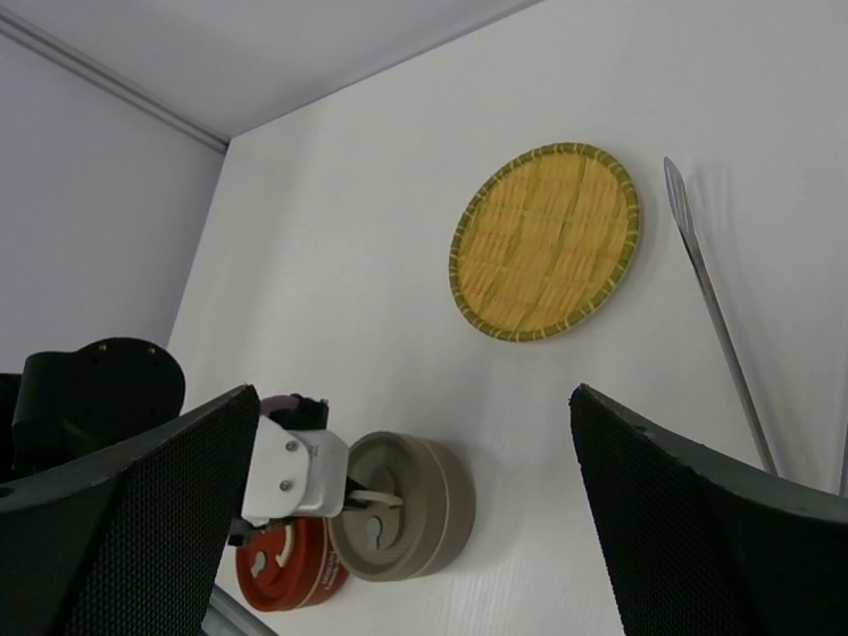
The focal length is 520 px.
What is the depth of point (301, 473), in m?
0.26
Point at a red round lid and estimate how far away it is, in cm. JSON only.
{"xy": [289, 569], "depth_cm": 46.7}
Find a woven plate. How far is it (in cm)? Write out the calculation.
Position in the image: (546, 235)
Edges: (467, 319), (621, 165)
Span in pixels = √((621 − 467)² + (319 − 165)²) = 218 px
True span ≈ 17.5 cm
Distance = focal length × true span / span in pixels = 520 × 17.5 / 218 = 41.7 cm
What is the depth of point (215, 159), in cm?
105.6
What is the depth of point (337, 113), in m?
0.76
